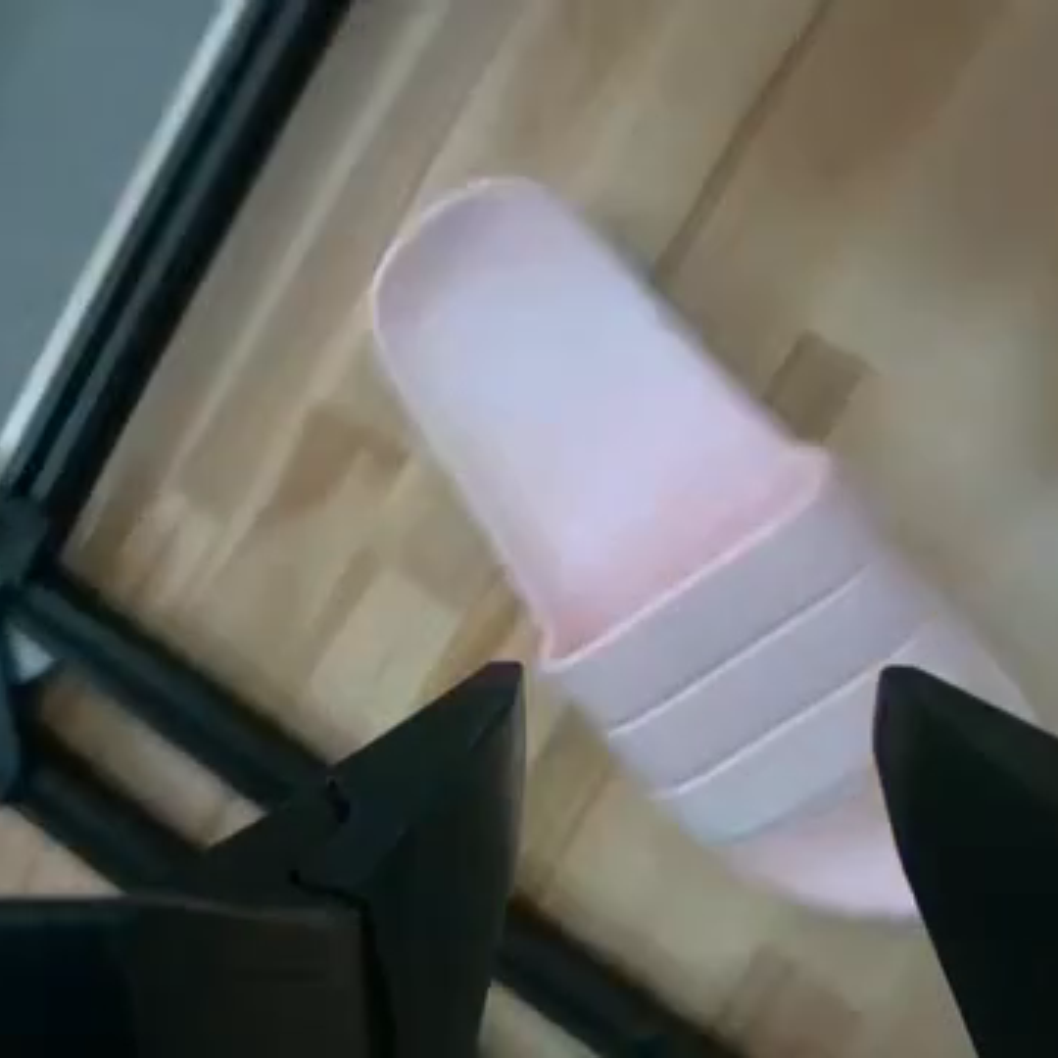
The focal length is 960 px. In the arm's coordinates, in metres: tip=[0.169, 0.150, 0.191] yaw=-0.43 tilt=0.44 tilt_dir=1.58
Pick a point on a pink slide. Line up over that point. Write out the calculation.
Pink slide: pixel (721, 598)
Where the gripper would land: (768, 635)
Offset right in the image: about -0.012 m
Offset up in the image: about 0.010 m
Image right, in the arm's axes = (cos(yaw), sin(yaw)) = (cos(-0.43), sin(-0.43)) = (0.909, -0.417)
Image up, in the arm's axes = (-sin(yaw), cos(yaw)) = (0.417, 0.909)
Move = offset right * image right + offset up * image up = -0.012 * (0.909, -0.417) + 0.010 * (0.417, 0.909) = (-0.007, 0.014) m
New position = tip + move = (0.169, 0.150) + (-0.007, 0.014) = (0.162, 0.164) m
Distance to move = sqrt((-0.007)^2 + 0.014^2) = 0.016 m
Lined up to begin with (within 0.02 m)? 0.016 < 0.02, so yes
